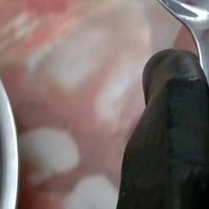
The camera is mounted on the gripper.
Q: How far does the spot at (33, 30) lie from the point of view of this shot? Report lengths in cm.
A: 20.8 cm
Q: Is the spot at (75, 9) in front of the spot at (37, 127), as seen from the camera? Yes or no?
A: no
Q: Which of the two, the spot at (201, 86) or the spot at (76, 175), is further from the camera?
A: the spot at (76, 175)
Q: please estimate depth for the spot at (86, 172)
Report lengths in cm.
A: 16.2 cm
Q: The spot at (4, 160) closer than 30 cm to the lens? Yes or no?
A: yes
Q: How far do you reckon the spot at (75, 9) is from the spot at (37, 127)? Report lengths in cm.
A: 8.2 cm
